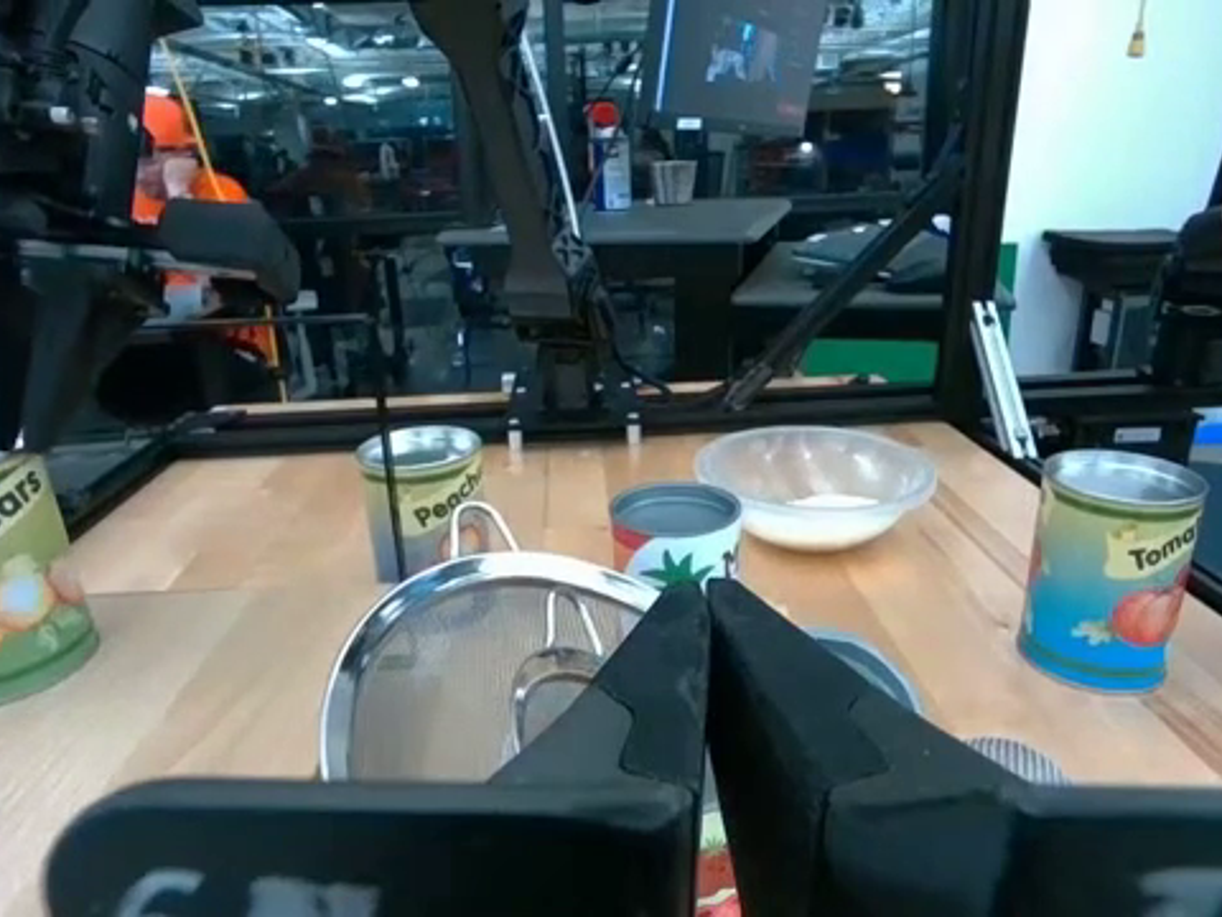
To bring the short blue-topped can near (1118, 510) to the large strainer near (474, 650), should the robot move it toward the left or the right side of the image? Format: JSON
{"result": "left"}
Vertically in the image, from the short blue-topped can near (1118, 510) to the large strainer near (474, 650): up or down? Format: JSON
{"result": "down"}
